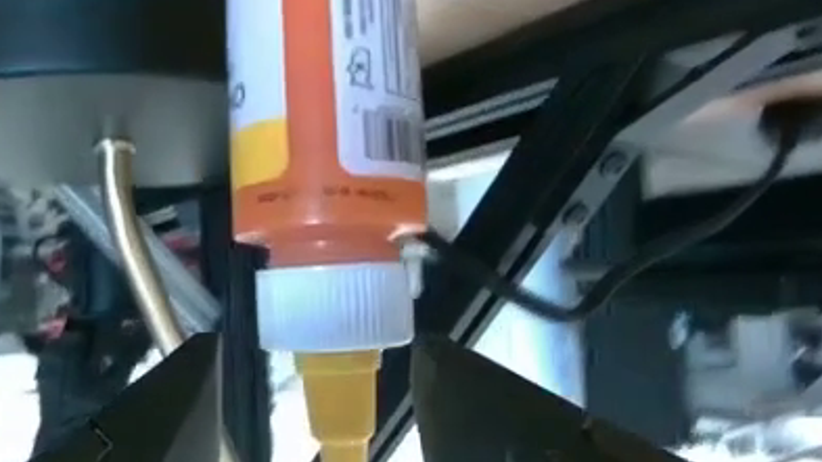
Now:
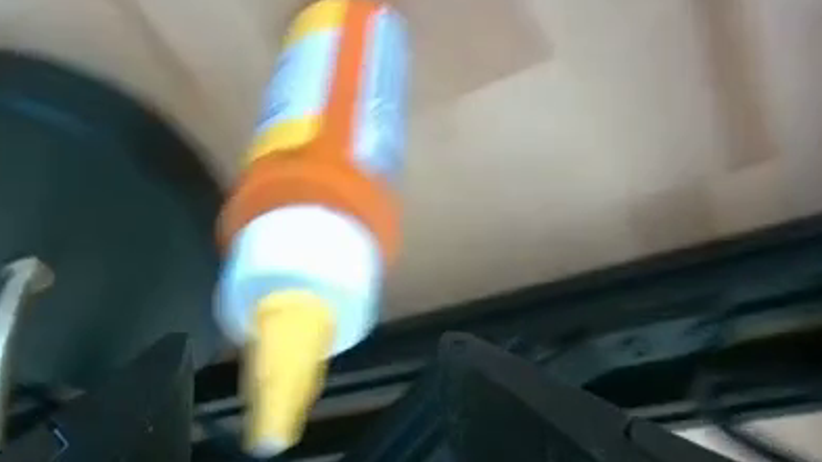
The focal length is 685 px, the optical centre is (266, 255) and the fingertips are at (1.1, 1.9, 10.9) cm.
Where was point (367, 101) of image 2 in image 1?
[338, 53]
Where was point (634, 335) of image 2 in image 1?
[811, 25]
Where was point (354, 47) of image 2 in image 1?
out of view
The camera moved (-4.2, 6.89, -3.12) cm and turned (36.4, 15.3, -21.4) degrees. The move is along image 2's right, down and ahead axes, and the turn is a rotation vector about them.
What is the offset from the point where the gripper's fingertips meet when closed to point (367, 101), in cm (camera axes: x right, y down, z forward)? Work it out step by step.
Same point in image 1: (338, 53)
Lens distortion: small
Without the rotation = (338, 53) rotated by (-36.4, -15.3, 21.4) degrees = (137, 502)
Parallax in y = 502 - 101 = 401 px
Pixels from centre = 502 - 255 = 247 px
Depth = (focal length * move down - pixels from centre * move ahead) / parallax = (685 * 6.89 - 247 * (-3.12)) / 401 = (4719.65 - (-770.64)) / 401 = 5490.29 / 401 = 13.7 cm
Right of the camera = (x - centre x) * depth / focal length = (367 - 266) * 13.7 / 685 = 2.0 cm
Down from the camera = (y - centre y) * depth / focal length = (101 - 255) * 13.7 / 685 = -3.1 cm
Offset = (right, down, depth) - fingertips = (2.0, -3.1, 13.7) - (1.1, 1.9, 10.9) = (0.9, -5.0, 2.8) cm
If I closed now, would that point be between the fingertips? no
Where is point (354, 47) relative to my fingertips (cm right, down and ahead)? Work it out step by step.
Same point in image 1: out of view, so can't triangulate
Estimated depth ~ 15.8 cm
Right of the camera = (x - centre x) * depth / focal length = (354 - 266) * 15.8 / 685 = 2.0 cm
Down from the camera = (y - centre y) * depth / focal length = (47 - 255) * 15.8 / 685 = -4.8 cm
Offset = (right, down, depth) - fingertips = (2.0, -4.8, 15.8) - (1.1, 1.9, 10.9) = (0.9, -6.7, 4.9) cm
If I closed now, would that point be between the fingertips? no
